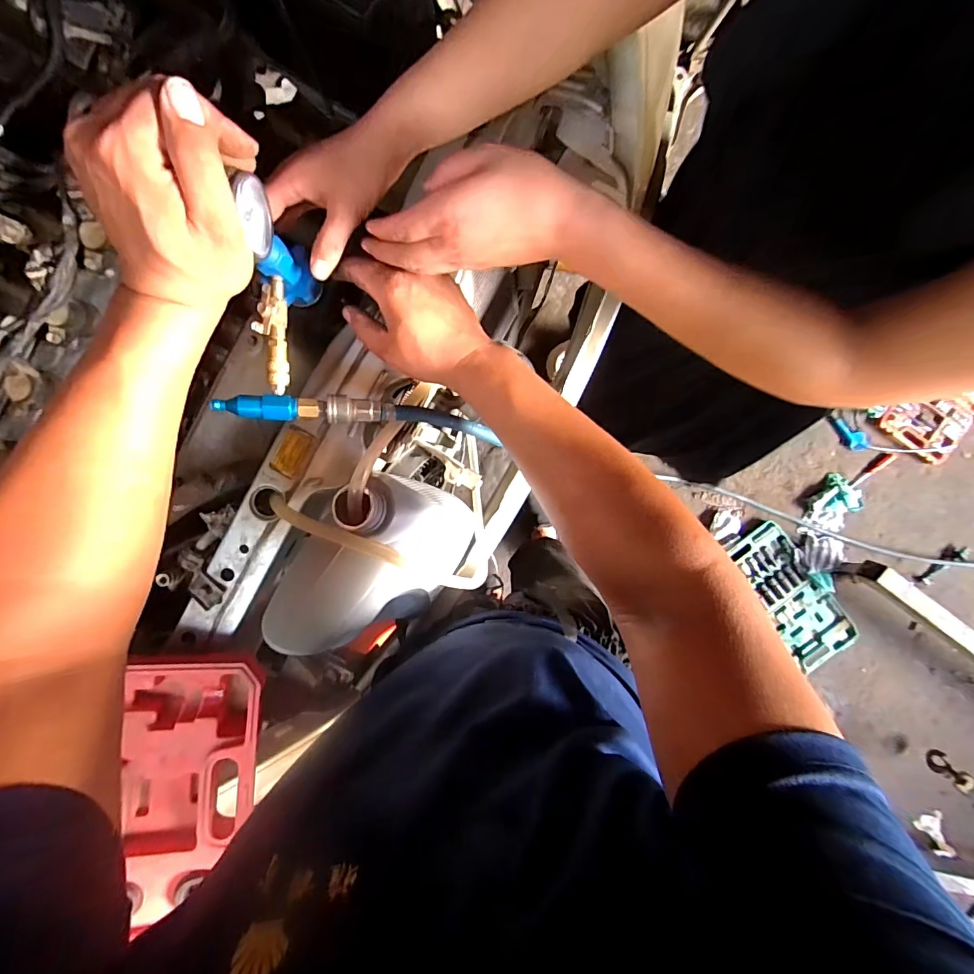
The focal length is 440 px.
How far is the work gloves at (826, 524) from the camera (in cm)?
149.4
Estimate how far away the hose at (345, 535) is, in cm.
44.6
